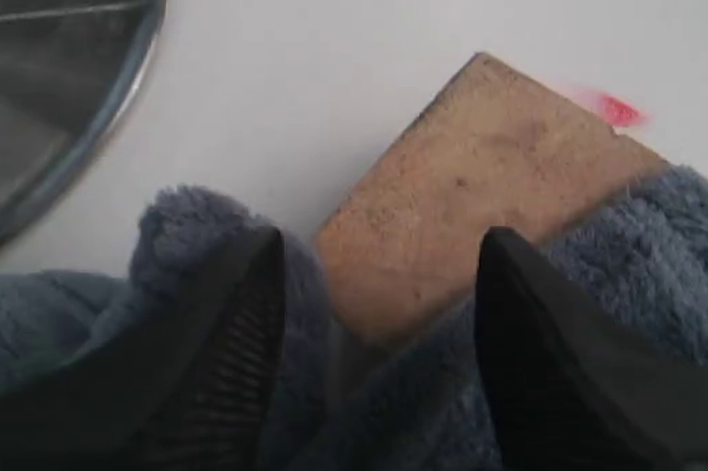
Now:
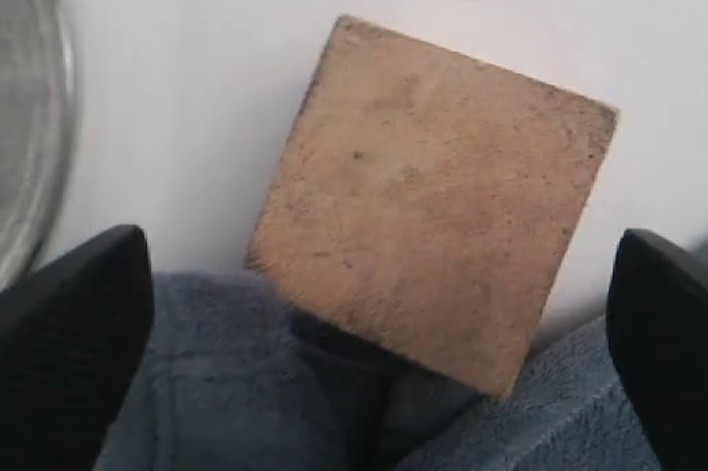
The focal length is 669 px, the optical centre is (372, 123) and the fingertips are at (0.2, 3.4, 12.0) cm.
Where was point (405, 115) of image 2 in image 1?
[523, 157]
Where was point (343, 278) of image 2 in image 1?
[406, 305]
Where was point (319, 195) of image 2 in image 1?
[407, 211]
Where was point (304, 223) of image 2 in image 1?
[380, 235]
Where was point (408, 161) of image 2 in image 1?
[515, 204]
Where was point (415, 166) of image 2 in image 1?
[522, 211]
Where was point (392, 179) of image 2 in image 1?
[493, 216]
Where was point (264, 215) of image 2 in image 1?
[340, 214]
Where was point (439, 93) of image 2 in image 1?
[565, 146]
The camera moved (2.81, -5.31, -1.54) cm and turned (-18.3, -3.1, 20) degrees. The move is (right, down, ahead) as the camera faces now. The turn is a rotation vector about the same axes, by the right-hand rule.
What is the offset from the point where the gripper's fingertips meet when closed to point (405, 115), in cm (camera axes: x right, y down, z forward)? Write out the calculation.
Match in image 1: (523, 157)
Lens distortion: small
With the camera's turn undone = (523, 157) rotated by (18.3, 3.1, -20) degrees = (533, -123)
Disparity in y = -123 − 115 = -238 px
Pixels from centre = -123 − 123 = -246 px
Depth = (focal length × move down − pixels from centre × move ahead) / disparity = (669 × (-5.31) − (-246) × (-1.54)) / (-238) = (-3552.39 − 378.84) / (-238) = -3931.23 / (-238) = 16.5 cm
Right of the camera = (x − centre x) × depth / focal length = (405 − 372) × 16.5 / 669 = 0.8 cm
Down from the camera = (y − centre y) × depth / focal length = (115 − 123) × 16.5 / 669 = -0.2 cm
From the fingertips = (right, down, depth) − fingertips = (0.8, -0.2, 16.5) − (0.2, 3.4, 12.0) = (0.6, -3.6, 4.5) cm
Between the fingers? no
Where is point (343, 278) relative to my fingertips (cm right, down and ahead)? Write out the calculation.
Match in image 1: (406, 305)
Lens distortion: small
With the camera's turn undone = (406, 305) rotated by (18.3, 3.1, -20) degrees = (463, 63)
Disparity in y = 63 − 278 = -215 px
Pixels from centre = 63 − 123 = -60 px
Depth = (focal length × move down − pixels from centre × move ahead) / disparity = (669 × (-5.31) − (-60) × (-1.54)) / (-215) = (-3552.39 − 92.4) / (-215) = -3644.79 / (-215) = 17.0 cm
Right of the camera = (x − centre x) × depth / focal length = (343 − 372) × 17.0 / 669 = -0.7 cm
Down from the camera = (y − centre y) × depth / focal length = (278 − 123) × 17.0 / 669 = 3.9 cm
From the fingertips = (right, down, depth) − fingertips = (-0.7, 3.9, 17.0) − (0.2, 3.4, 12.0) = (-0.9, 0.5, 5.0) cm
Between the fingers? no
